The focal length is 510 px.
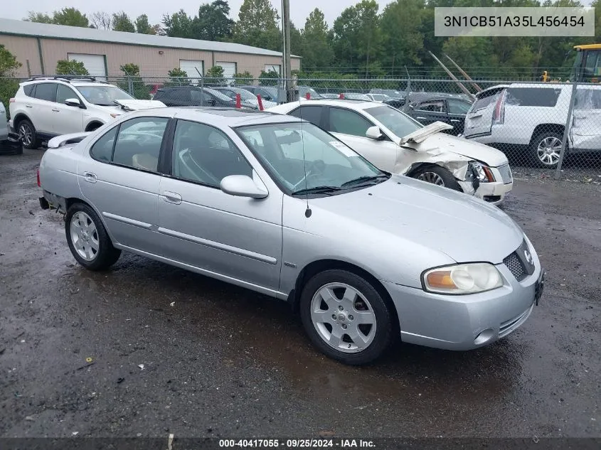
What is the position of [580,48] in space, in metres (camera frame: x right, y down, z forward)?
(9.68, -6.11, 17.55)

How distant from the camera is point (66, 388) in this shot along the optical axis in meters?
3.21

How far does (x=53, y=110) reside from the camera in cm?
1205

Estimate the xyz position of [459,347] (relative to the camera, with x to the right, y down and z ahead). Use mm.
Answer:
(987, 758, 3137)

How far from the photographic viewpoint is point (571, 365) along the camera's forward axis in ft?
11.7

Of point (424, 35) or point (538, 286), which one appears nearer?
point (538, 286)

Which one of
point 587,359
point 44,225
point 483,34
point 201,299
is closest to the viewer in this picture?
point 587,359

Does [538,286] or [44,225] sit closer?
[538,286]

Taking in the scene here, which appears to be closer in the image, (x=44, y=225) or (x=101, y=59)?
(x=44, y=225)

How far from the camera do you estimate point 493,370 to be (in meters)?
3.52

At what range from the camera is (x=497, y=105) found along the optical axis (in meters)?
11.3

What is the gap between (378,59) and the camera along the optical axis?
39.1m

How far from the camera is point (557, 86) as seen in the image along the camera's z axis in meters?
10.8

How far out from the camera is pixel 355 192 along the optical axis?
3965 mm

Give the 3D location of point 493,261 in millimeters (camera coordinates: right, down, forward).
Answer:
(1245, 238, 3260)

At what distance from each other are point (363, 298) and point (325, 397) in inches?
26.4

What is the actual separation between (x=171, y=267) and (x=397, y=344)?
2.60 m

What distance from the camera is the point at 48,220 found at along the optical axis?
7004 mm

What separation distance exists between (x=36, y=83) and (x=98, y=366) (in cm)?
1149

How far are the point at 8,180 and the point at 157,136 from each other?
21.7 ft

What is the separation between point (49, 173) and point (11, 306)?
146 centimetres

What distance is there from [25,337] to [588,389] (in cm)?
400

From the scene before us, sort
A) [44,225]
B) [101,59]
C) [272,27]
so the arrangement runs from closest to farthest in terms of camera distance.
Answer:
[44,225], [101,59], [272,27]
